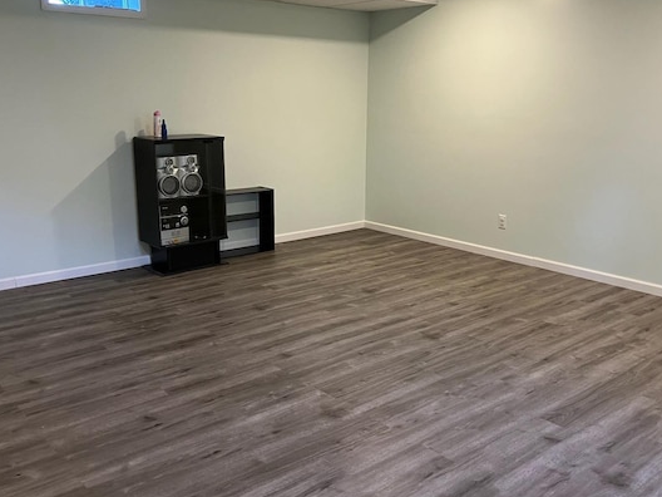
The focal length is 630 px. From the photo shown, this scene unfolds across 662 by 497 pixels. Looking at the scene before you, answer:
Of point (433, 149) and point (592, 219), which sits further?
point (433, 149)

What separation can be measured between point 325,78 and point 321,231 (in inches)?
62.3

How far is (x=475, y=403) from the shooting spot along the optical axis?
10.1 ft

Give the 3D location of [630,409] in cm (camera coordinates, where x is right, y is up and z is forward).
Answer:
(143, -77, 300)

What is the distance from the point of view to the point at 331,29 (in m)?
6.38

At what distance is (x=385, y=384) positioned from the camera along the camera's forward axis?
3.25 metres

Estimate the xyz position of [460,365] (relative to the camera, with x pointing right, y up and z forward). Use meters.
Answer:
(0.72, -0.65, 3.49)

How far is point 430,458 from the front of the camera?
259 cm

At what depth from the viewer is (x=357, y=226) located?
7096 mm

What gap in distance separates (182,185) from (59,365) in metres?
2.07

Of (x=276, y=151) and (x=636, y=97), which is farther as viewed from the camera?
(x=276, y=151)

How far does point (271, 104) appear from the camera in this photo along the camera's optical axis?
238 inches

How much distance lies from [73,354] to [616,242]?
3.99m

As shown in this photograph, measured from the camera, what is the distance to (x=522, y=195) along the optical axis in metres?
5.55

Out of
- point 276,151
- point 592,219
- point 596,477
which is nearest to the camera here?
point 596,477

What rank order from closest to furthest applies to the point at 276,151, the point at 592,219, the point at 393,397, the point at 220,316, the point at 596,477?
the point at 596,477 → the point at 393,397 → the point at 220,316 → the point at 592,219 → the point at 276,151

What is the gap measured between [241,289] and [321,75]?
2.65 metres

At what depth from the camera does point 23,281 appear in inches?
192

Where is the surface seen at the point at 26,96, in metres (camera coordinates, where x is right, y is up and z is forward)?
(-2.25, 1.13, 4.68)

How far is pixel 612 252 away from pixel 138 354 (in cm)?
363

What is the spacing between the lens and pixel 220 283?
5017 millimetres

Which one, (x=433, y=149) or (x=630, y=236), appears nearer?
(x=630, y=236)

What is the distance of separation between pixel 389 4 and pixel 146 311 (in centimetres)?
366
